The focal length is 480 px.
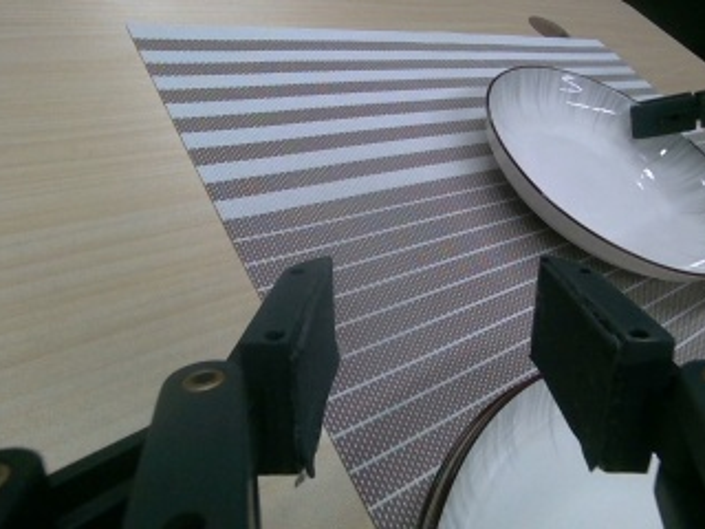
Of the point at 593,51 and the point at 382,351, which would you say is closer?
the point at 382,351

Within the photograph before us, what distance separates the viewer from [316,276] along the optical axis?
0.305ft

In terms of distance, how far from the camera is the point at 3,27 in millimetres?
246

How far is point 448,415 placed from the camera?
0.592 ft

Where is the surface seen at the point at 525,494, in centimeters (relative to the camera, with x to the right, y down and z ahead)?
(5.6, 7.5, 15.1)

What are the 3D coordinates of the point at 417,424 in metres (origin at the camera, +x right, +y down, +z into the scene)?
(0.024, 0.059, 0.175)

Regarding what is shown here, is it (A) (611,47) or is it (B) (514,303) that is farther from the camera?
(A) (611,47)

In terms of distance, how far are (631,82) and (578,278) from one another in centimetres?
45.6

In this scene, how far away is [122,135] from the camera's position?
0.22m

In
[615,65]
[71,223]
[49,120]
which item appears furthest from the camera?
[615,65]

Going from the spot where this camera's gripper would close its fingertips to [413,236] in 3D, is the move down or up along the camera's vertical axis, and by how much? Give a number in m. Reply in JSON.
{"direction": "up", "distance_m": 0.021}

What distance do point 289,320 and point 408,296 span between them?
0.449ft

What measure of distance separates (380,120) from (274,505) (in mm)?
215

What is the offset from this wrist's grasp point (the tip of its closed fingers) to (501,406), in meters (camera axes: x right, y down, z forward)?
(0.026, 0.036, 0.029)

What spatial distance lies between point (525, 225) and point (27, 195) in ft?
0.76

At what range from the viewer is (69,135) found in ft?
0.70

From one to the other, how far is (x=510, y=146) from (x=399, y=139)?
0.07 m

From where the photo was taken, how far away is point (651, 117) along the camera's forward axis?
0.31 metres

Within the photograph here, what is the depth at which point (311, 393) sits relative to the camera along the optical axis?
0.08m

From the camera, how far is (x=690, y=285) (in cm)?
27.1

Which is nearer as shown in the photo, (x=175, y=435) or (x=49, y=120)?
(x=175, y=435)

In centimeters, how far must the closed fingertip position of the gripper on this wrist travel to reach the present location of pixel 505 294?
12.8

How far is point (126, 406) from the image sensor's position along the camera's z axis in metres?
0.15

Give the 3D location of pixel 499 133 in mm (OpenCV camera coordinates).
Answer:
(90, -80, 285)

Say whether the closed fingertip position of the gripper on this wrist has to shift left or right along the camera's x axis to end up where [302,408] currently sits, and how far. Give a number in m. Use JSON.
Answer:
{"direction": "left", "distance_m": 0.026}

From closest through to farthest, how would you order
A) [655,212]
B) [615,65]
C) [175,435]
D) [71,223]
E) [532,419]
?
[175,435], [532,419], [71,223], [655,212], [615,65]

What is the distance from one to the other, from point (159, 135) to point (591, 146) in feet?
0.91
